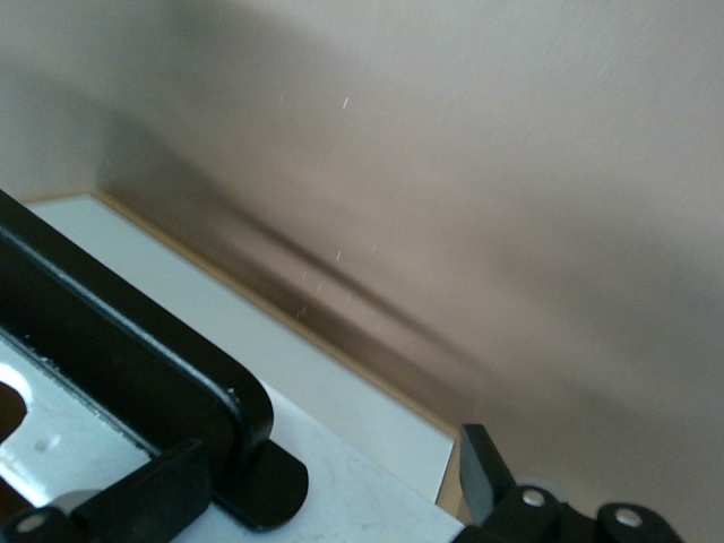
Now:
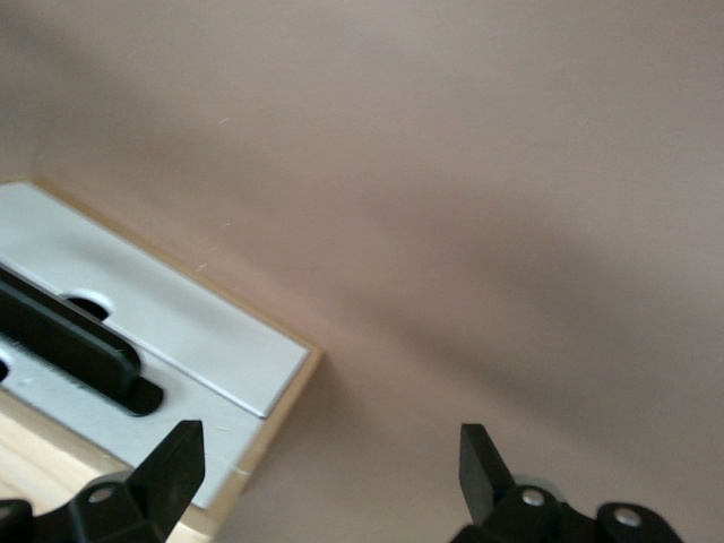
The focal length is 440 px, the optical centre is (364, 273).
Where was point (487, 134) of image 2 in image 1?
out of view
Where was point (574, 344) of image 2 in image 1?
out of view
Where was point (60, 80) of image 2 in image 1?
[131, 62]
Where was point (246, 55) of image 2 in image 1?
out of view
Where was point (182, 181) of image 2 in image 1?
[283, 193]
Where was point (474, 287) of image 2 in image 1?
out of view
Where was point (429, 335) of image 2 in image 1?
[659, 438]
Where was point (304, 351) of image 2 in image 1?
[450, 443]
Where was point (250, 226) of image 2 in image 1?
[377, 259]
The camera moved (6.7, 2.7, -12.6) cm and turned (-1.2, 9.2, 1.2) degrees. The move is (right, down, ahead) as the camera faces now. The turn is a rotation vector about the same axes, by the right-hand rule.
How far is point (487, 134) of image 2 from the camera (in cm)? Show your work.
Same point in image 1: out of view, so can't triangulate
Depth by eye ≈ 32.1 cm
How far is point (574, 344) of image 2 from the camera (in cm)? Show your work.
Same point in image 1: out of view, so can't triangulate
Depth by eye ≈ 36.3 cm
